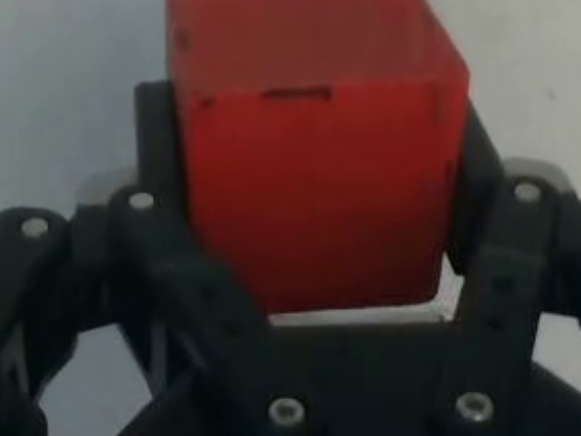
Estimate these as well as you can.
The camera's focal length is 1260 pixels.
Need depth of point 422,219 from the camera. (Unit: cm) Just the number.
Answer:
20.2
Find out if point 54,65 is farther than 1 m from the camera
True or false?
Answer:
False
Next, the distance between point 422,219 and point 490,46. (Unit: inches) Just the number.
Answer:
9.1
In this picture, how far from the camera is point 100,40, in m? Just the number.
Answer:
0.401
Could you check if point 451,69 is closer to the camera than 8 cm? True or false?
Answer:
False
